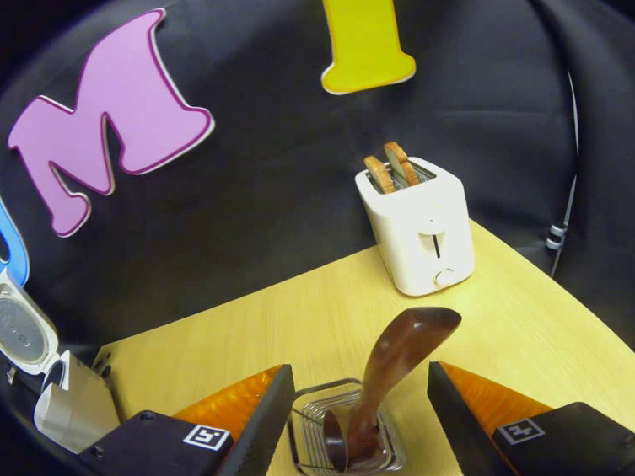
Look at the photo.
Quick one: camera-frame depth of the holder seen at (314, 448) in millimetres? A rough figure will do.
169 millimetres
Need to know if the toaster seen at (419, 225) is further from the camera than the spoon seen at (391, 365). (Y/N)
Y
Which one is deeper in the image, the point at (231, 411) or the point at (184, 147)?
The point at (184, 147)
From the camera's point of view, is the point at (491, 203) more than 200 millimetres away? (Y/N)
Y
